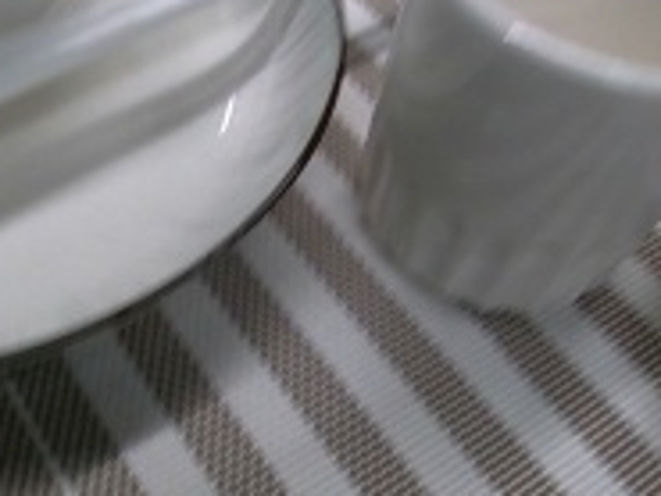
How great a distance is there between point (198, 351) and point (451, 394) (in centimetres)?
5.3

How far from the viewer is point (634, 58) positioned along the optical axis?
169 millimetres

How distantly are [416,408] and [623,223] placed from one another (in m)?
0.052

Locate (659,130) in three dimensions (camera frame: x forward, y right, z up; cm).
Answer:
(12.6, 5.0, 1.8)

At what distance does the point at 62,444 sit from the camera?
140mm

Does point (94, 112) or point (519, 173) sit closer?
point (519, 173)

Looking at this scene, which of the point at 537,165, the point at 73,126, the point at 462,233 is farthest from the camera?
the point at 73,126

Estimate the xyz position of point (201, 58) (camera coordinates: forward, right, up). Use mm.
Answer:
(194, -33, 47)

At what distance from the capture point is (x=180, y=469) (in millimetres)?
141

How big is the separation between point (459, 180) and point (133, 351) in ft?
0.235

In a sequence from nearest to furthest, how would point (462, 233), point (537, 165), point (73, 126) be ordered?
point (537, 165) < point (462, 233) < point (73, 126)

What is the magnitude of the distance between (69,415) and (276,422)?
4.0 centimetres

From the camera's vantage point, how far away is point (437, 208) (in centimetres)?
15.5

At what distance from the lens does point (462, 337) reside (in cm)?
16.9

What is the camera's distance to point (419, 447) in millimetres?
152

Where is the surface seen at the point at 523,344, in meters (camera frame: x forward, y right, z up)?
(0.171, 0.041, -0.021)

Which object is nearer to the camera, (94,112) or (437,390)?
(437,390)

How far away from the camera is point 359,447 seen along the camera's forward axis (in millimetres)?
150

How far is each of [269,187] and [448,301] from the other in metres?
0.053

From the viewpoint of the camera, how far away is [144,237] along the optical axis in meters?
0.160

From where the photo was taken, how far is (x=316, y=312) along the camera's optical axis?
0.546 feet

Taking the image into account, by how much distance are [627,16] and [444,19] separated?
0.188 feet

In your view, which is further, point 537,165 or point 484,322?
point 484,322
